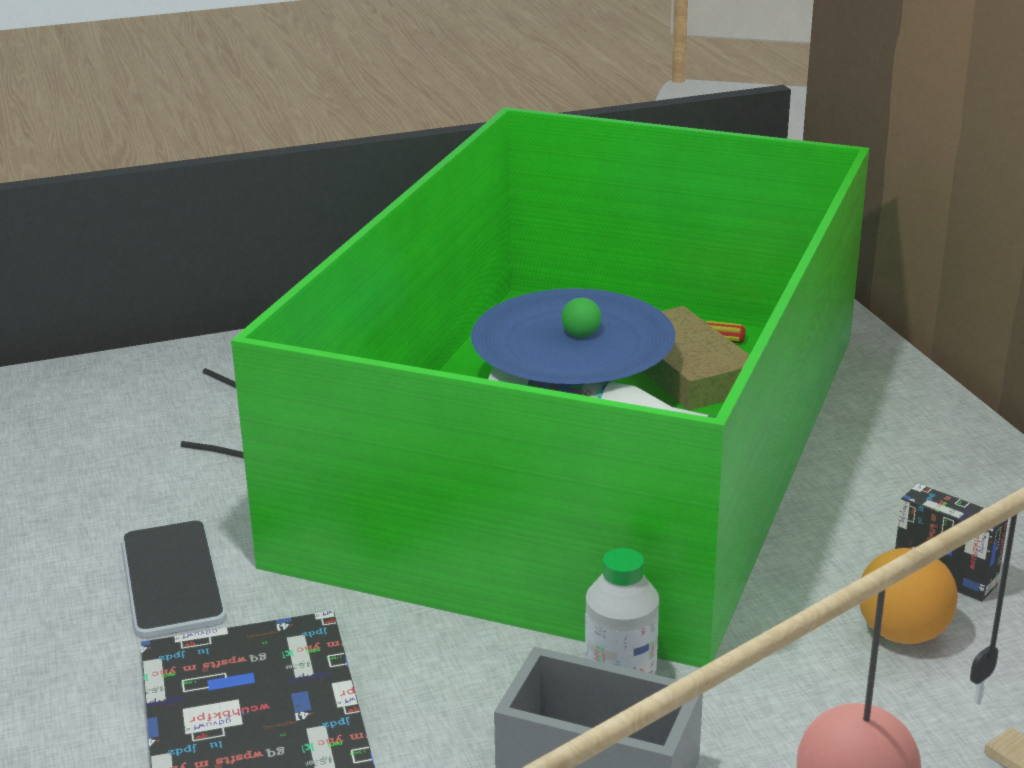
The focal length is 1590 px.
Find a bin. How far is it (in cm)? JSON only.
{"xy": [589, 706], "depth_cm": 115.2}
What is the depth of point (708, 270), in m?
1.740
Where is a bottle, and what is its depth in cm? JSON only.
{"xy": [622, 614], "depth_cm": 116.6}
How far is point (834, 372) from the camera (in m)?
1.646
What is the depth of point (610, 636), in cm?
117.5
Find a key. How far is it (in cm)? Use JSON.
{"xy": [982, 670], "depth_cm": 91.3}
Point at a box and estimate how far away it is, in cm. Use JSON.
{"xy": [941, 515], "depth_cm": 130.0}
